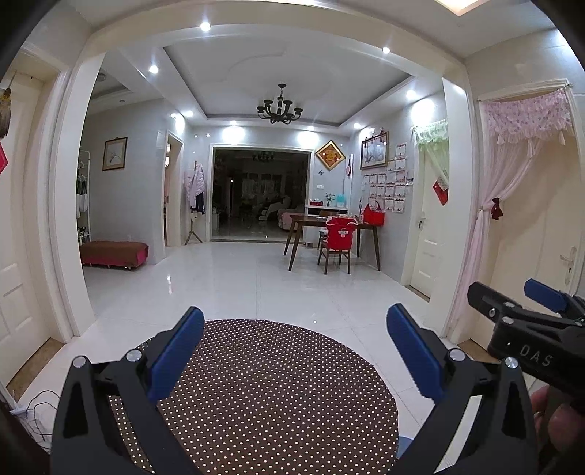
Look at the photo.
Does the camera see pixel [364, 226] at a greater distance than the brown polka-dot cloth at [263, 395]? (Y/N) Y
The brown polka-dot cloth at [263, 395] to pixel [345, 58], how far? about 9.5 feet
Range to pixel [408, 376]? about 4.0 feet
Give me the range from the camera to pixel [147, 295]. about 6.7 feet
